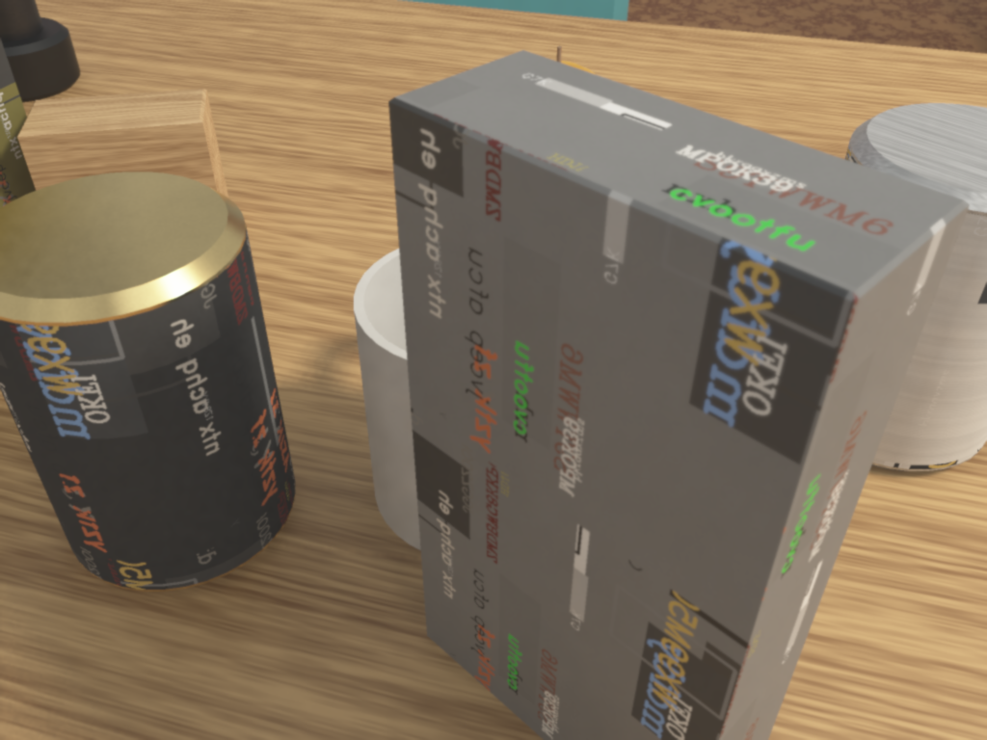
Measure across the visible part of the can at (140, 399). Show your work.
Physical span ≈ 12.5 cm
Opposite edges: (97, 174), (177, 588)
Apparent span = √((177 - 97)² + (588 - 174)²) = 422 px
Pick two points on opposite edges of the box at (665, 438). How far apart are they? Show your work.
Physical span ≈ 9.7 cm
Opposite edges: (407, 351), (856, 504)
Apparent span = √((856 - 407)² + (504 - 351)²) = 474 px
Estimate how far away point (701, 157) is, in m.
0.15
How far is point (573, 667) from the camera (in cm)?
21.3
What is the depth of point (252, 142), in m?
0.53
